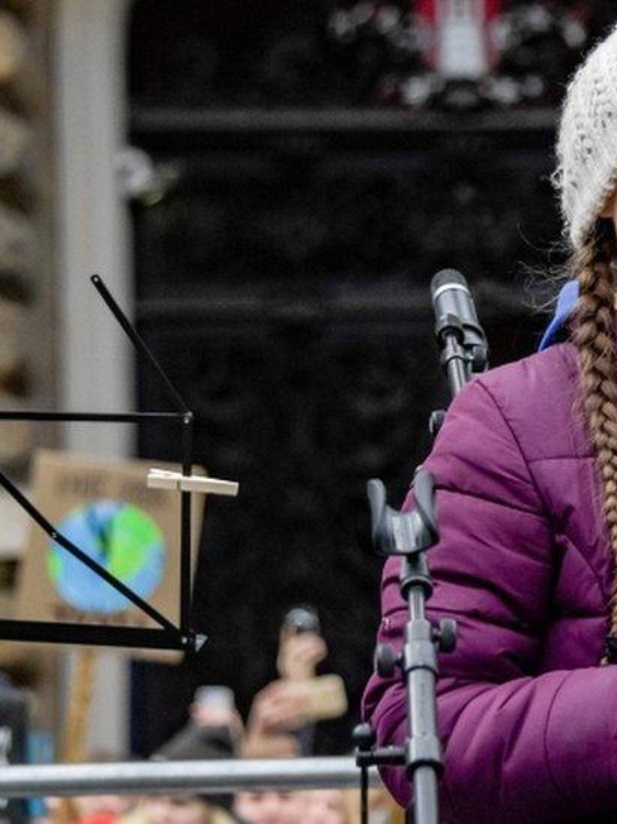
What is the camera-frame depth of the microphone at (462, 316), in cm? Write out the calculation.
Opposite edges: (445, 269), (470, 375)
True size across the view ≈ 11.8 cm
Size in the image = sqrt((470 - 445)^2 + (375 - 269)^2) = 109 px
Focal length ≈ 6710 px
Distance = focal length * true size / size in the image = 6710 * 11.8 / 109 = 726.4 cm
